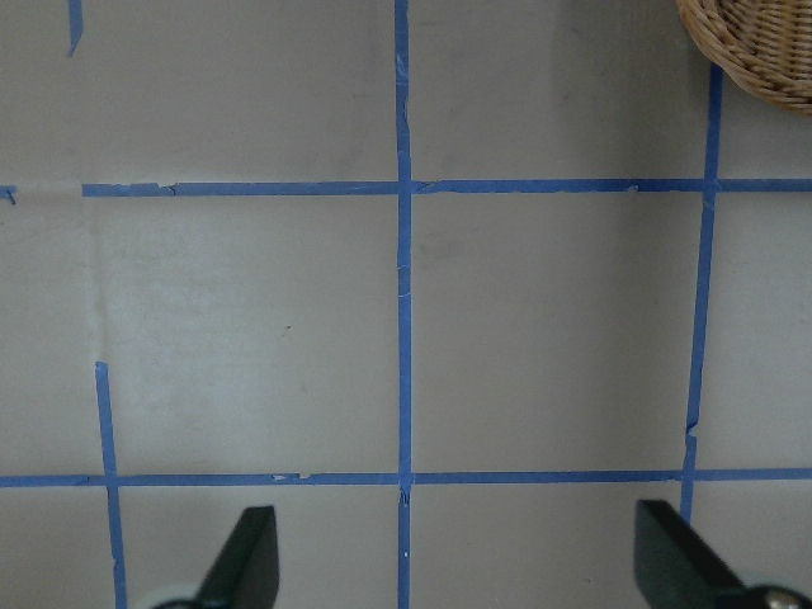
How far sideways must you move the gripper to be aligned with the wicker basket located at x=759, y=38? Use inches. Right: 9.7 inches.
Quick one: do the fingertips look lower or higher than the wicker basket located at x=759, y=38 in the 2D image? Lower.
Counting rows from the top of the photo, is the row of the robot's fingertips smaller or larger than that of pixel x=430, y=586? Smaller.
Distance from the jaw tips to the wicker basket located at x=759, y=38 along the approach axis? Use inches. 11.4 inches.
